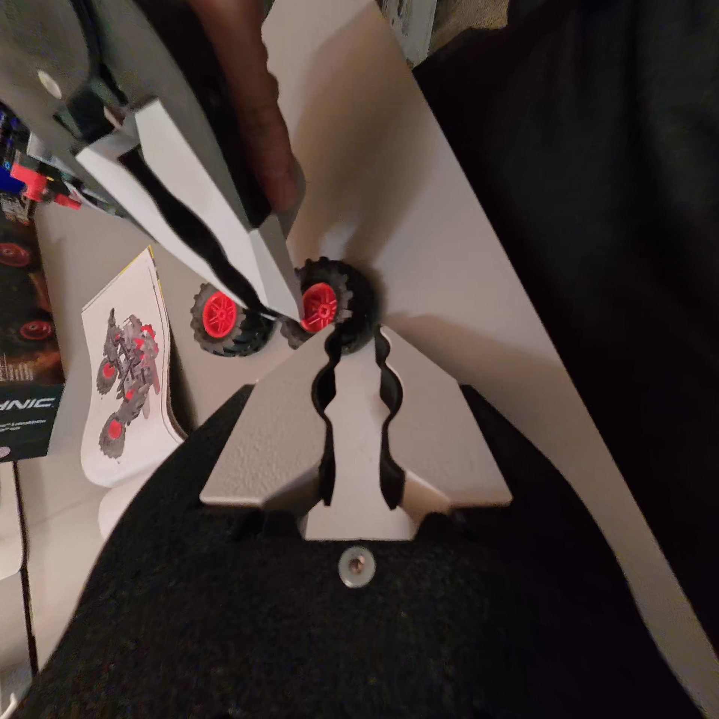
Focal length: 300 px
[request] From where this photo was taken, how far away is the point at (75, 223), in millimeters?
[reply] around 335 millimeters
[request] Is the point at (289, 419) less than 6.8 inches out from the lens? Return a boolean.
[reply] true
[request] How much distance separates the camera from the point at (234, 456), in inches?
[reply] around 2.9 inches
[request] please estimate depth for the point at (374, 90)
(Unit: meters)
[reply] around 0.183 meters
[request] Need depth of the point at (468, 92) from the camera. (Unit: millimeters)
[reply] around 161 millimeters
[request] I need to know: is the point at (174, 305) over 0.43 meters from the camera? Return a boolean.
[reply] false
